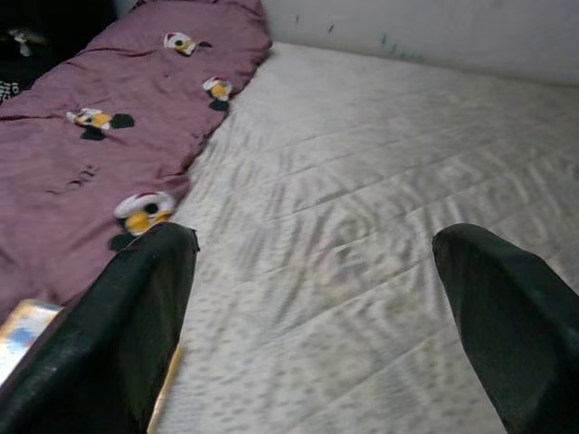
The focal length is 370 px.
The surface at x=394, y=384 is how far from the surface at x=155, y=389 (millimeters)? 411mm
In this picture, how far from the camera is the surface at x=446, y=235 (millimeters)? 100mm
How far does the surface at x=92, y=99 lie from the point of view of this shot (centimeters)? 82.5cm
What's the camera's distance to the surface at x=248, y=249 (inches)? 22.0in
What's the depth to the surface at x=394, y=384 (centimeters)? 42.4cm
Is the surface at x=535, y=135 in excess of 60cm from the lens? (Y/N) Y
